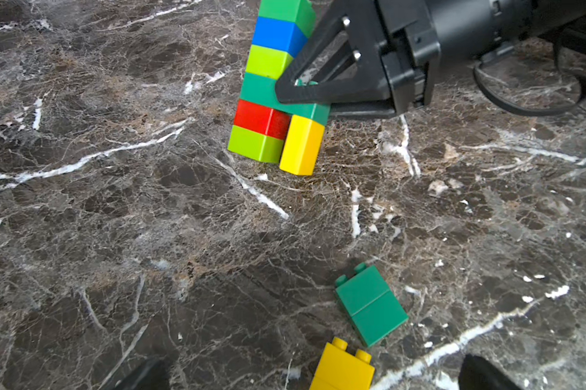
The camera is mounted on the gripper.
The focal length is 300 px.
Query: Which side of the loose dark green studded brick at <370, 304>, left or right in the image, would need padding to protect it from a sideways knock against the dark green wide brick at <259, 89>?
Result: left
Query: Reading the image line by line, starting at the top like a page of text, which of the yellow leg brick at <302, 145> or the loose dark green studded brick at <370, 304> comes earlier?
Result: the yellow leg brick
Query: To check whether a tray fits between them, you run a ruler from the dark green wide brick at <259, 89> toward the loose dark green studded brick at <370, 304>. Which way in the picture does it point, left or right?
Result: right
